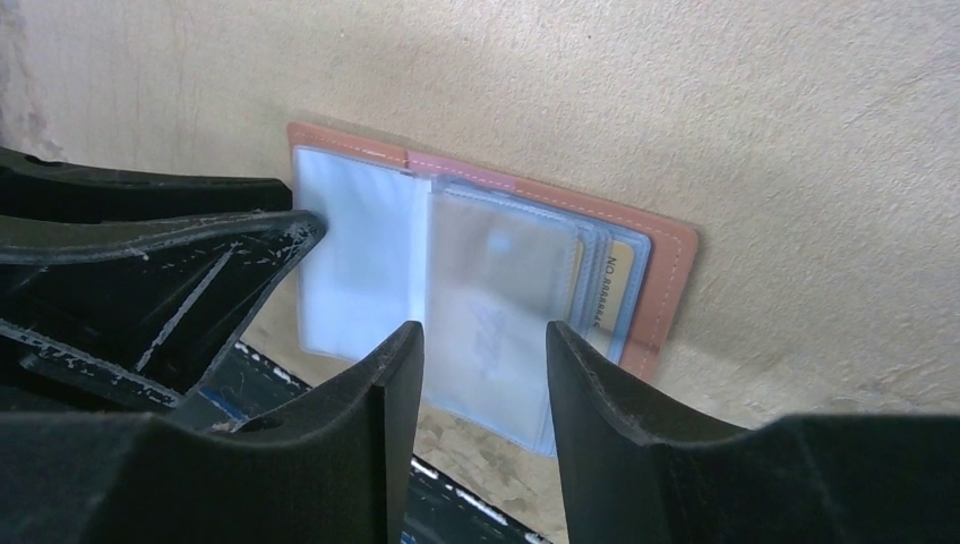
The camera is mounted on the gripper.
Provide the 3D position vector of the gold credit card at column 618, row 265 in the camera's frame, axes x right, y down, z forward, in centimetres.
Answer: (4.0, -0.5, 15.3)
